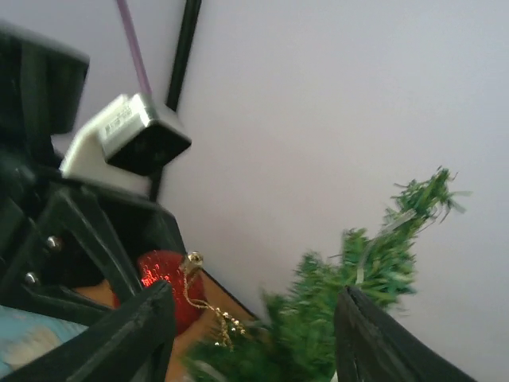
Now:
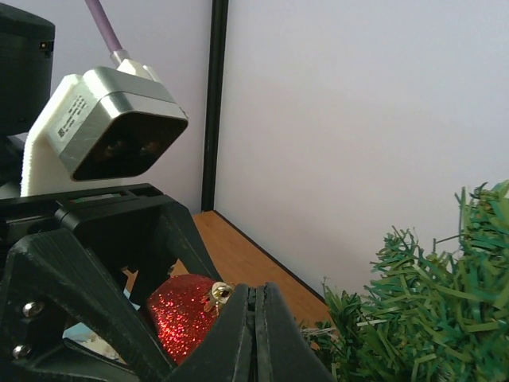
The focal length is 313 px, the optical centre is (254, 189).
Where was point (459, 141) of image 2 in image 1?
[363, 189]
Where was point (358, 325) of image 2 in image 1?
[281, 313]
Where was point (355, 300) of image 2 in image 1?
[280, 298]
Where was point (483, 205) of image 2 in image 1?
[351, 239]
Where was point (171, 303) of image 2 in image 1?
moved
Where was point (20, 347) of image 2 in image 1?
moved
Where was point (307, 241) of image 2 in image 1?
[240, 258]
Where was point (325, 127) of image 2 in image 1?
[265, 163]
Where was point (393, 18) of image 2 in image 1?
[325, 89]
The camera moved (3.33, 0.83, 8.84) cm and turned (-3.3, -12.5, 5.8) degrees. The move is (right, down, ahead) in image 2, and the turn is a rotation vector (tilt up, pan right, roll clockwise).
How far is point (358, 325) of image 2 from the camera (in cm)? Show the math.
Same point in image 1: (281, 313)
Lens distortion: small
Without the rotation = (281, 313) rotated by (3.3, 12.5, -5.8) degrees = (363, 291)
Parallax in y = 291 - 325 = -34 px
Pixels from centre = 291 - 189 = 102 px
Depth = (focal length * move down - pixels from centre * move ahead) / parallax = (313 * 0.83 - 102 * 8.84) / (-34) = (259.79 - 901.68) / (-34) = -641.89 / (-34) = 18.9 cm
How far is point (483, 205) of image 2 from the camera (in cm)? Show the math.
Same point in image 1: (351, 239)
Lens distortion: small
Without the rotation = (351, 239) rotated by (3.3, 12.5, -5.8) degrees = (436, 210)
Parallax in x = 436 - 483 = -47 px
Pixels from centre = 436 - 254 = 182 px
Depth = (focal length * move right - pixels from centre * move ahead) / parallax = (313 * 3.33 - 182 * 8.84) / (-47) = (1042.29 - 1608.88) / (-47) = -566.59 / (-47) = 12.1 cm
